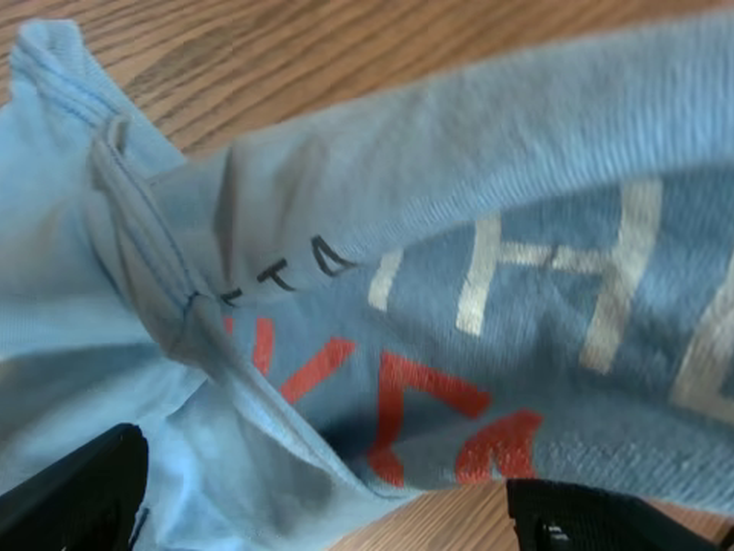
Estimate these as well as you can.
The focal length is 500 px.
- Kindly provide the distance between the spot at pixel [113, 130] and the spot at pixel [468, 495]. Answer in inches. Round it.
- Around 10 inches.
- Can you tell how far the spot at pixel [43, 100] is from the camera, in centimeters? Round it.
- Around 18 centimeters.
